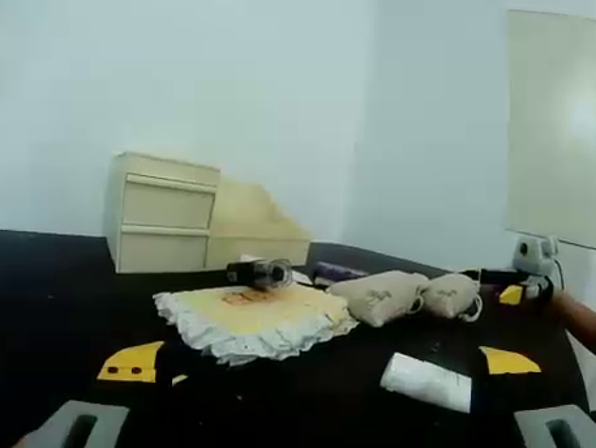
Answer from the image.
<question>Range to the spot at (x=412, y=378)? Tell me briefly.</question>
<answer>0.151 m.</answer>
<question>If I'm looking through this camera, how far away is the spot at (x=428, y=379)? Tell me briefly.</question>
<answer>About 0.147 m.</answer>
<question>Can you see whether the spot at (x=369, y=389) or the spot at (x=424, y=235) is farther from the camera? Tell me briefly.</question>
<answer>the spot at (x=424, y=235)</answer>
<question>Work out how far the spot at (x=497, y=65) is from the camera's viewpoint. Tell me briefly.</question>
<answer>Estimated at 0.566 m.</answer>
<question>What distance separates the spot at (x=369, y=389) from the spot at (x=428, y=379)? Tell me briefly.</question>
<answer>0.042 m</answer>
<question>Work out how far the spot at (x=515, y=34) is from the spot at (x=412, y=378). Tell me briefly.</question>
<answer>Just about 0.986 m.</answer>
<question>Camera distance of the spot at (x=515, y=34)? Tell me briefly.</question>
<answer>Roughly 0.501 m.</answer>
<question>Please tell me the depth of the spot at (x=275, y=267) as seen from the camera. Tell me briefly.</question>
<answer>0.272 m or so.</answer>
